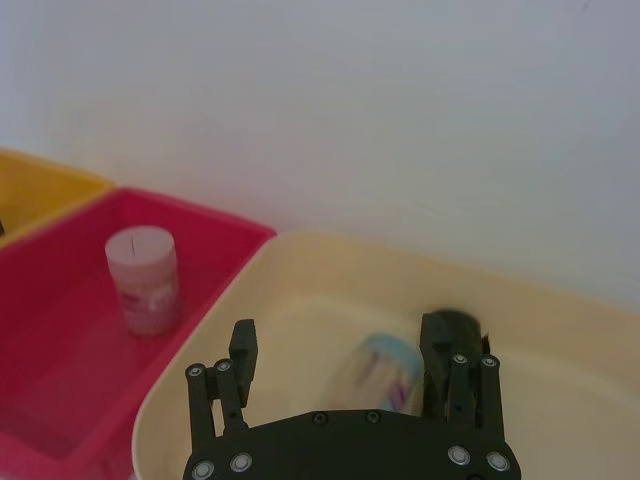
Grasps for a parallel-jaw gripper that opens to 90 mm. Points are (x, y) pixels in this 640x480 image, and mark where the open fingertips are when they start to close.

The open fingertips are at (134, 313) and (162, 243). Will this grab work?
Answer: Yes

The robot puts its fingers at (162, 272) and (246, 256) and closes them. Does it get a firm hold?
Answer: No

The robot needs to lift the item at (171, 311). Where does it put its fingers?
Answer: [[96, 282], [190, 267]]

